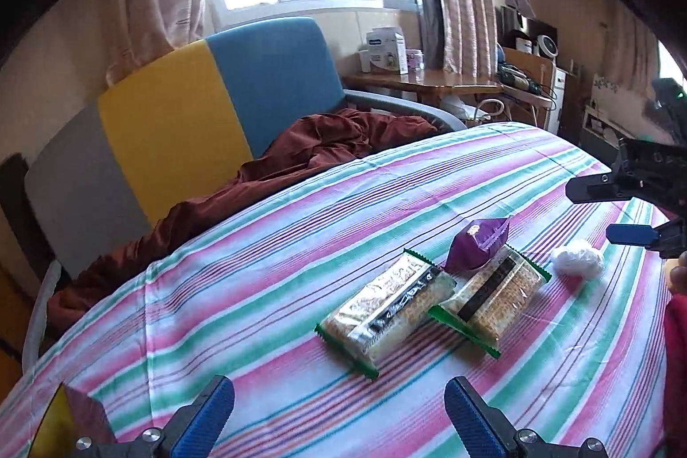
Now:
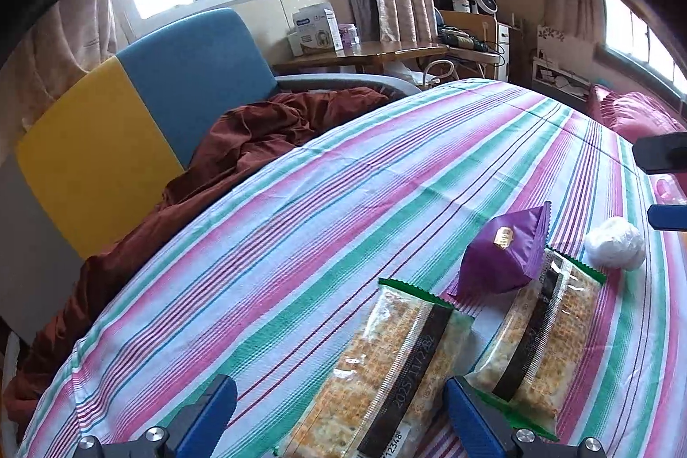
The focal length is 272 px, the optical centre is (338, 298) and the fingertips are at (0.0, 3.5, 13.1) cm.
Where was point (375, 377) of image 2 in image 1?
[388, 293]
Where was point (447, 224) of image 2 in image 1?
[451, 227]
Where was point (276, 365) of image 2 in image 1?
[326, 285]
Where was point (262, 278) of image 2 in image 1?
[324, 238]
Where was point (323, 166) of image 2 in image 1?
[375, 176]
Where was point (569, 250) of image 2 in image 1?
[538, 258]
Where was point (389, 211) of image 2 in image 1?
[415, 214]
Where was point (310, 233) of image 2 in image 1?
[360, 218]
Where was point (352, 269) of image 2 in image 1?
[383, 242]
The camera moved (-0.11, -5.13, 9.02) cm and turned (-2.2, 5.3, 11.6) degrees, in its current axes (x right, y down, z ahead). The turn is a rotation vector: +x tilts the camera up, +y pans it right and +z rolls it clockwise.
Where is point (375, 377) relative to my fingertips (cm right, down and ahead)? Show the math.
Same point in image 1: (388, 293)
Lens distortion: small
With the camera's turn undone = (388, 293) rotated by (2.2, -5.3, -11.6) degrees = (360, 275)
Disparity in y = 275 - 377 = -102 px
Pixels from centre = 275 - 298 = -23 px
Depth = (focal length · move down - pixels from centre · move ahead) / disparity = (272 · (-5.13) - (-23) · 9.02) / (-102) = (-1395.36 - (-207.46)) / (-102) = -1187.9 / (-102) = 11.6 cm
Right of the camera = (x - centre x) · depth / focal length = (375 - 338) · 11.6 / 272 = 1.6 cm
Down from the camera = (y - centre y) · depth / focal length = (377 - 298) · 11.6 / 272 = 3.4 cm
From the fingertips = (right, down, depth) - fingertips = (1.6, 3.4, 11.6) - (0.0, 3.5, 13.1) = (1.6, -0.1, -1.5) cm
If I closed now, would that point be between the fingertips? yes
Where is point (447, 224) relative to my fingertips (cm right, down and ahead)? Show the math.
Same point in image 1: (451, 227)
Lens distortion: too large to triangulate
Estimated depth ≈ 17.3 cm
Right of the camera ≈ 7.5 cm
Down from the camera ≈ -5.2 cm
From the fingertips = (right, down, depth) - fingertips = (7.5, -5.2, 17.3) - (0.0, 3.5, 13.1) = (7.5, -8.7, 4.2) cm
If I closed now, would that point be between the fingertips? no
